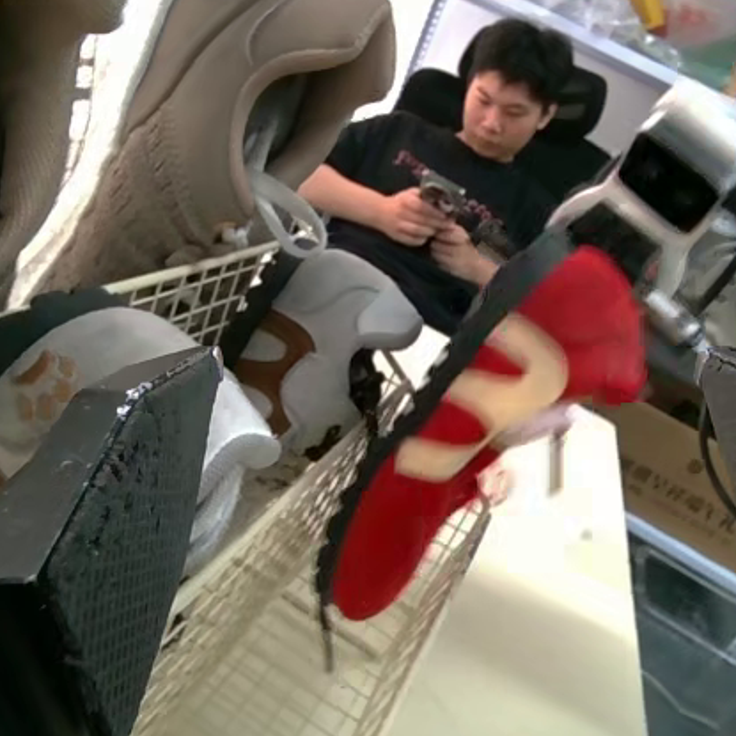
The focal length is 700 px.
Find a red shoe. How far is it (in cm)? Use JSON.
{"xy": [561, 348], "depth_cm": 23.4}
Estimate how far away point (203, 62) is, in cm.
23.0
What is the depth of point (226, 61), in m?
0.228
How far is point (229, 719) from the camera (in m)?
0.307
